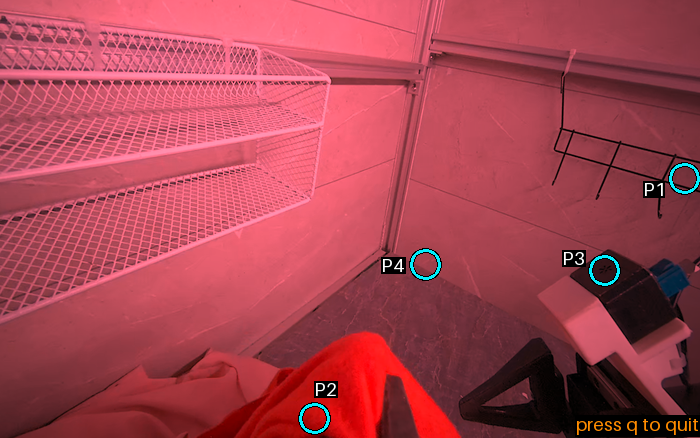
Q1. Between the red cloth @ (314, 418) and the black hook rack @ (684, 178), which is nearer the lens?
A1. the red cloth

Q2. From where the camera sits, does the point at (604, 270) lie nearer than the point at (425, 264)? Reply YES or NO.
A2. YES

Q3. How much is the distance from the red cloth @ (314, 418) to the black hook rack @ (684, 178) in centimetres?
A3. 69.5 cm

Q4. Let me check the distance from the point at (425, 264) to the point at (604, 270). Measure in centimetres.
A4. 70.3 cm

